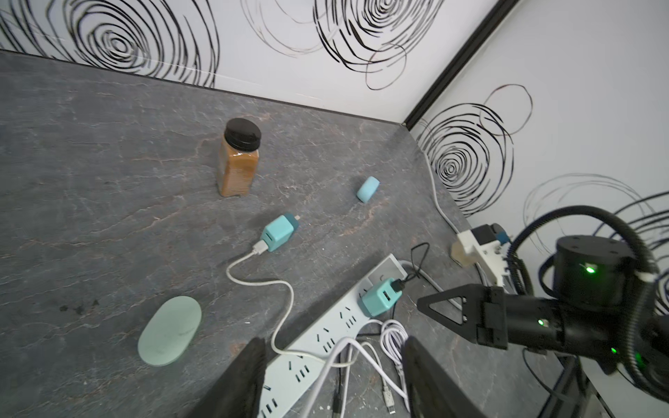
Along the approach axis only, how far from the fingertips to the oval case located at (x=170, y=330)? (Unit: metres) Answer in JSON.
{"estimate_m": 0.089}

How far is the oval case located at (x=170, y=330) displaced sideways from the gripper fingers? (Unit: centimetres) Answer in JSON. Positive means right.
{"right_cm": -15.4}

